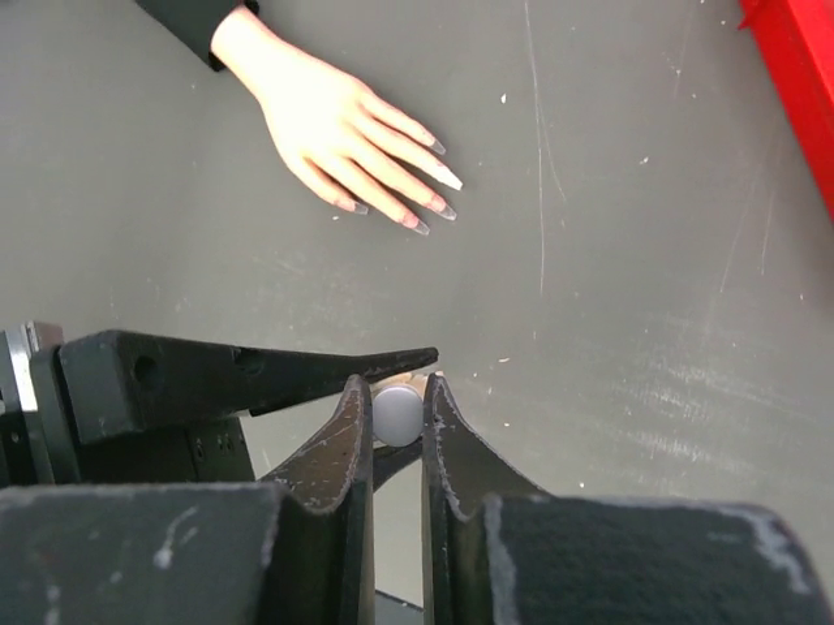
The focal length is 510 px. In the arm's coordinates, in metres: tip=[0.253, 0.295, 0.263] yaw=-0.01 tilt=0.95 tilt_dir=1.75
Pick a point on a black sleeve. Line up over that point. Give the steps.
Black sleeve: pixel (192, 20)
Where the gripper would land: (404, 386)
Error right in the picture ≈ -0.223 m
Error up in the picture ≈ 0.261 m
Picture right, in the arm's axes = (cos(yaw), sin(yaw)) = (cos(-0.01), sin(-0.01)) = (1.000, -0.010)
Picture up, in the arm's axes = (-sin(yaw), cos(yaw)) = (0.010, 1.000)
Move = error right · picture right + error up · picture up = -0.223 · (1.000, -0.010) + 0.261 · (0.010, 1.000) = (-0.220, 0.263) m
Goal = tip + move = (0.253, 0.295) + (-0.220, 0.263) = (0.033, 0.558) m
Distance to move = √((-0.220)² + 0.263²) = 0.343 m
Lined up before the move (within 0.02 m)? 0.343 ≥ 0.02, so no
